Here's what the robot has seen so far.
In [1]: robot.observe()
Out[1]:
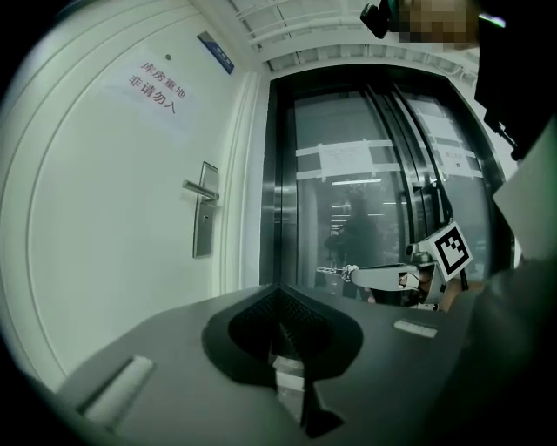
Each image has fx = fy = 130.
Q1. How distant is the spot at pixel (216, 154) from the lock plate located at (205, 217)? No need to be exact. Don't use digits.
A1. twenty-five centimetres

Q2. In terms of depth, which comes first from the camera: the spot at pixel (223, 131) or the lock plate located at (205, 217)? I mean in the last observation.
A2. the lock plate located at (205, 217)

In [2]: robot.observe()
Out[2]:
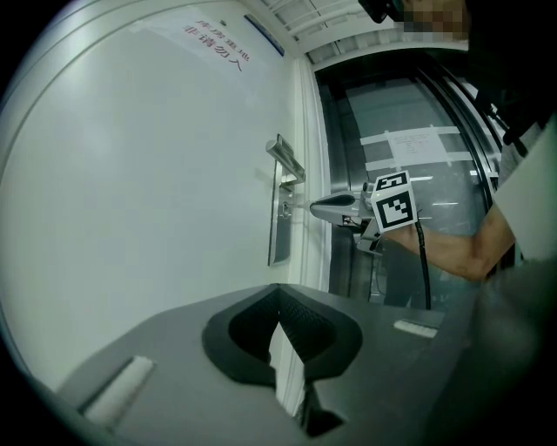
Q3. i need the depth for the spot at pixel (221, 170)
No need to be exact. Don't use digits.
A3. nineteen centimetres

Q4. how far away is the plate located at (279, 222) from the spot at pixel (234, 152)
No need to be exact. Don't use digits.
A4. seventeen centimetres

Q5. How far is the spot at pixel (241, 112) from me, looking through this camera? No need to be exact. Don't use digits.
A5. twenty-one centimetres

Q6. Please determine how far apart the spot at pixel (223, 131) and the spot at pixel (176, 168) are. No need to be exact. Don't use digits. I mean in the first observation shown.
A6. twenty-nine centimetres

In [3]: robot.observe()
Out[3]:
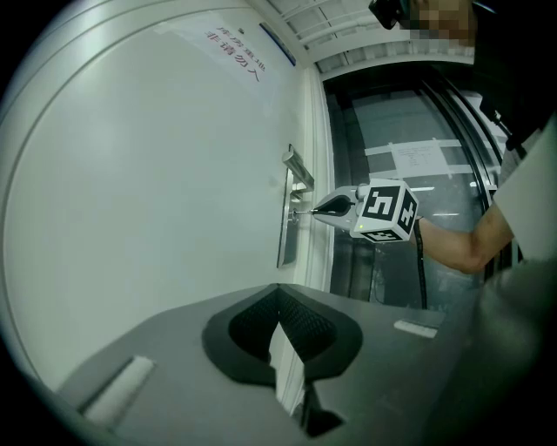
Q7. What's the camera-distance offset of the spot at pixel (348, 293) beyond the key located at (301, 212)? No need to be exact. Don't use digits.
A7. twenty centimetres

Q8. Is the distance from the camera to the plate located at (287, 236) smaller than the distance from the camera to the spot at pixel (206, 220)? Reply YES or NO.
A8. NO

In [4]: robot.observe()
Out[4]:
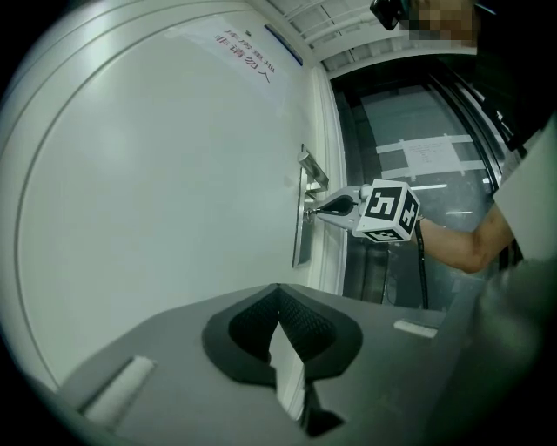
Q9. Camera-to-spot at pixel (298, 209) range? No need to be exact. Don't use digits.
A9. thirty-one centimetres

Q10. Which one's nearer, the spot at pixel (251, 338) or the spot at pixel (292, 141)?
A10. the spot at pixel (251, 338)

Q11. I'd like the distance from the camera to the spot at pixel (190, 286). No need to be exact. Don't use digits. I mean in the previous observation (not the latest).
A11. fourteen centimetres

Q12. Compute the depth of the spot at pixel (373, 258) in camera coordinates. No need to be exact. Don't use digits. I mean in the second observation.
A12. fifty-four centimetres

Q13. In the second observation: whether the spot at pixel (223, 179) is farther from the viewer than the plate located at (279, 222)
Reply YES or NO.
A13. NO

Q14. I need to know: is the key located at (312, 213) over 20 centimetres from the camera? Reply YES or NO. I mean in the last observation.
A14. YES

